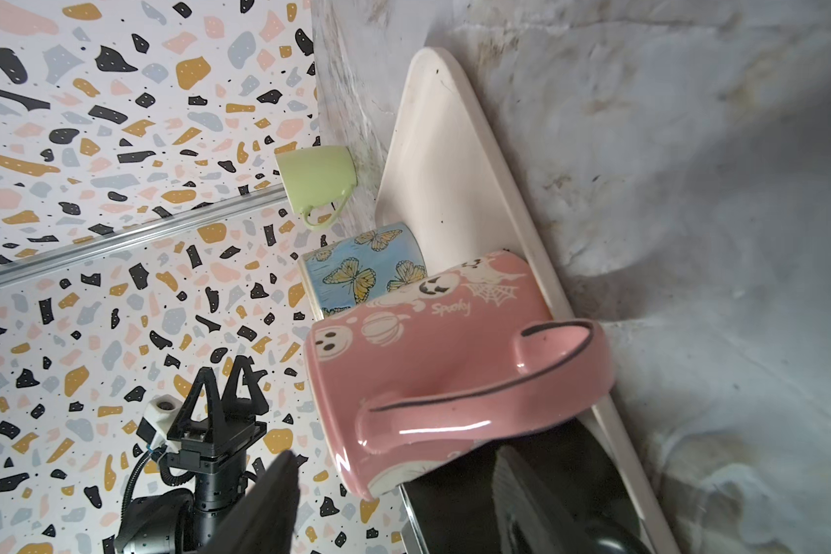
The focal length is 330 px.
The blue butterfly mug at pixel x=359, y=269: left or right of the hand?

Left.

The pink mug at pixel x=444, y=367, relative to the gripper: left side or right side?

Right.

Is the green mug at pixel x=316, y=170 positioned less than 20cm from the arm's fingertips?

No.

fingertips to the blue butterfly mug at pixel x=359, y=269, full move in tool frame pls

3.1cm to the left, then 4.5cm down, then 21.8cm forward.

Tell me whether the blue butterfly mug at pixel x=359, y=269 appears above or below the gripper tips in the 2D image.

Above.

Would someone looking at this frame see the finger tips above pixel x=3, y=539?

Yes.

